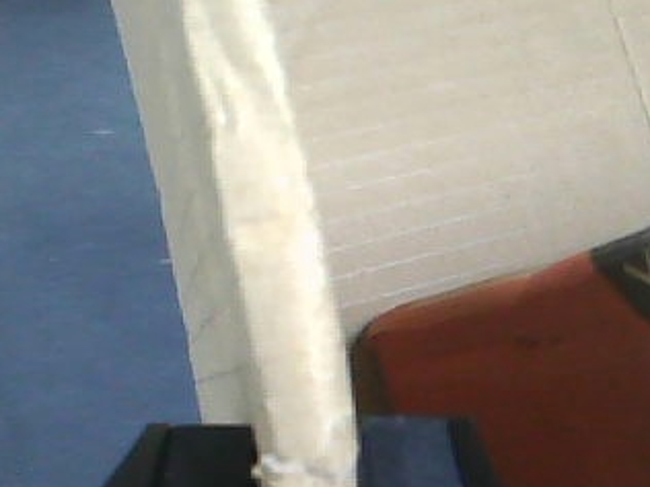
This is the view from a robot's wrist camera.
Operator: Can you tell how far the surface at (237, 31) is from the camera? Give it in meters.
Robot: 0.101
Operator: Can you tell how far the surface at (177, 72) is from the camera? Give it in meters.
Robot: 0.107
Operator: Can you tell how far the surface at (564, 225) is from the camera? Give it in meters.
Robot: 0.301
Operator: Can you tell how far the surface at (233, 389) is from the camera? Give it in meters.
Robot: 0.113
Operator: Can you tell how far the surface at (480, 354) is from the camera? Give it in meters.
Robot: 0.239
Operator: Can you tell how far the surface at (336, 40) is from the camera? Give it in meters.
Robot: 0.297
